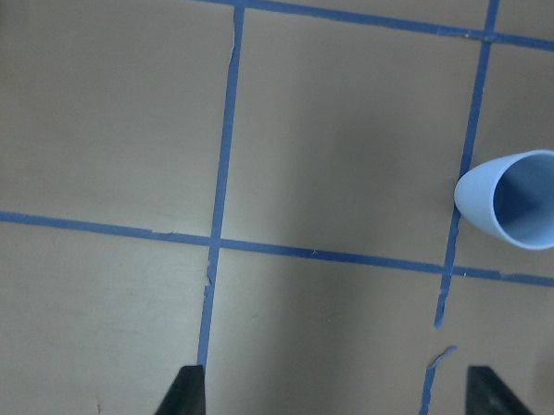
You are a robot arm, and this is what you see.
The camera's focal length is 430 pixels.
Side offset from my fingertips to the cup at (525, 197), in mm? 203 to the right
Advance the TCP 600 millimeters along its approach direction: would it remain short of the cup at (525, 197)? no
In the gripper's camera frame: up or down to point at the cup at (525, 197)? up
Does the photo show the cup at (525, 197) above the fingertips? yes
